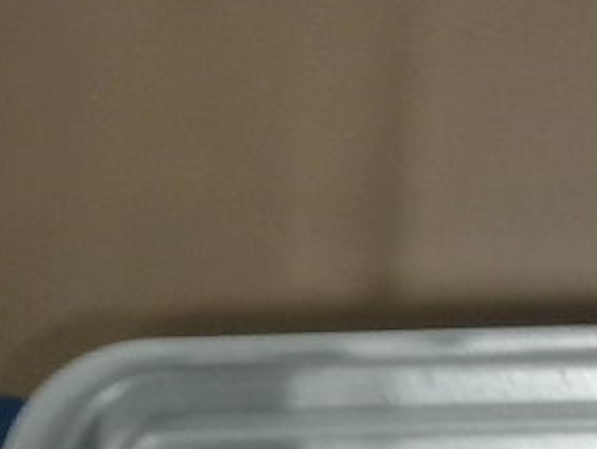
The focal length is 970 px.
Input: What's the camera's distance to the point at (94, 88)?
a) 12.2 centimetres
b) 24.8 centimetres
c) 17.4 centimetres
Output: c)
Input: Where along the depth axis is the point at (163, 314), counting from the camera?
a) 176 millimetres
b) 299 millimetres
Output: a)
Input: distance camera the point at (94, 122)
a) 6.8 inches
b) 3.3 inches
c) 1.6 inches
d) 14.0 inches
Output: a)
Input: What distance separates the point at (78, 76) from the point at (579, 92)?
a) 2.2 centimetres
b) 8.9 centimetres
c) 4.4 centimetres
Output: b)
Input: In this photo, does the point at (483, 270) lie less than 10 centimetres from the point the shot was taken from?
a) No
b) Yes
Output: a)
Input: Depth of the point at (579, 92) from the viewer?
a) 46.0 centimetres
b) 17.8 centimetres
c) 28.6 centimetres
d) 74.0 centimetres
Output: b)
